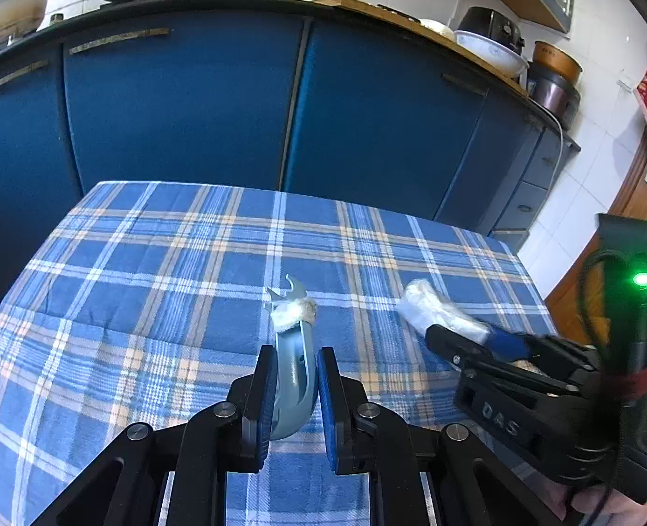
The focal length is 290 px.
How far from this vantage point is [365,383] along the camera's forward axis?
167mm

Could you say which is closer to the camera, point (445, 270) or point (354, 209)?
point (445, 270)

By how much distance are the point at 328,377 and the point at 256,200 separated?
232mm

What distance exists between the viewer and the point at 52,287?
158 millimetres

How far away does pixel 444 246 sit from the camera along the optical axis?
0.30 metres

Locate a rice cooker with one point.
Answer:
[495,28]

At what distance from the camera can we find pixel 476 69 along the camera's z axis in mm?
457

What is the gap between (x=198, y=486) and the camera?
4.3 centimetres

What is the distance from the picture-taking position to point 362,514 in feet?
0.35

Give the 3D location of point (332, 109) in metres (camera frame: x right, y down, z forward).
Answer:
(0.020, -0.267, 0.452)

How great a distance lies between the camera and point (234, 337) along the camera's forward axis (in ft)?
0.57

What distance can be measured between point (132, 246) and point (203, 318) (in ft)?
0.34

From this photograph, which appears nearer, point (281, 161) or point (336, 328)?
point (336, 328)

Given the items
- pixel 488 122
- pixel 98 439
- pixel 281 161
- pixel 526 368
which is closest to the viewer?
pixel 98 439

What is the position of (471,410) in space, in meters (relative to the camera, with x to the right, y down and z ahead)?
(0.069, 0.065, 0.106)

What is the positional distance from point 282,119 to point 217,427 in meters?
0.47

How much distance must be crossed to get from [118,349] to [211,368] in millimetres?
66

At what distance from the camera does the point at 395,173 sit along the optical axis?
0.61 m
